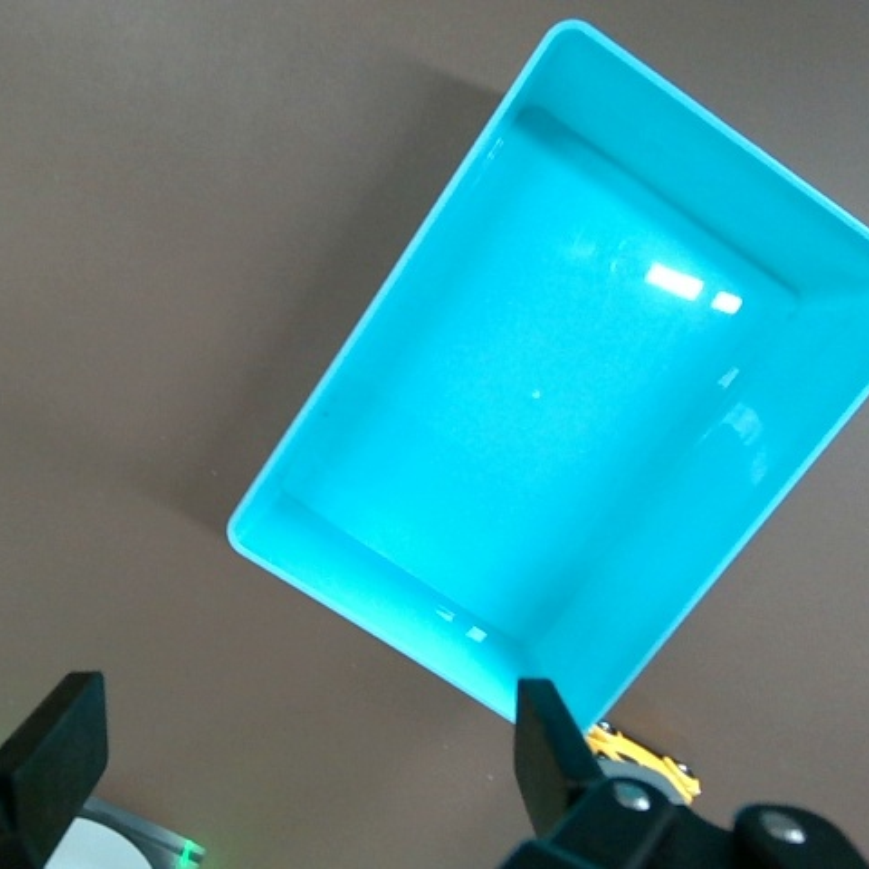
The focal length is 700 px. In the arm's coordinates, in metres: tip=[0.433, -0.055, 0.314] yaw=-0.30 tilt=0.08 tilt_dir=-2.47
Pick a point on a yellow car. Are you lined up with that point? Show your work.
Yellow car: pixel (609, 743)
Going straight down, the gripper lands at: (362, 441)
Error right in the image ≈ 0.174 m
Error up in the image ≈ -0.217 m
Image right, in the arm's axes = (cos(yaw), sin(yaw)) = (cos(-0.30), sin(-0.30)) = (0.955, -0.296)
Image up, in the arm's axes = (-sin(yaw), cos(yaw)) = (0.296, 0.955)
Move = error right × image right + error up × image up = 0.174 × (0.955, -0.296) + (-0.217) × (0.296, 0.955) = (0.102, -0.259) m
Goal = tip + move = (0.433, -0.055) + (0.102, -0.259) = (0.535, -0.314) m
Distance to move = √(0.102² + (-0.259)²) = 0.278 m
Lined up (within 0.02 m)? 0.278 ≥ 0.02, so no
